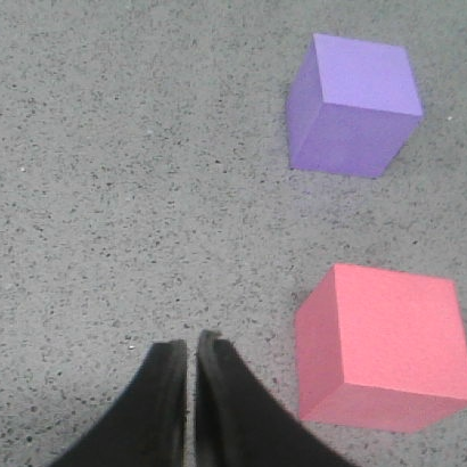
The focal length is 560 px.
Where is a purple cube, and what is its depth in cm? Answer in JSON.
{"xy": [353, 103], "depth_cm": 32.4}
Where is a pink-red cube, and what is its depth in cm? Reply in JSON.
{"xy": [384, 363], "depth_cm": 23.9}
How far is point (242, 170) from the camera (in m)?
0.363
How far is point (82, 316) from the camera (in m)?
0.292
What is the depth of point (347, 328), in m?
0.246
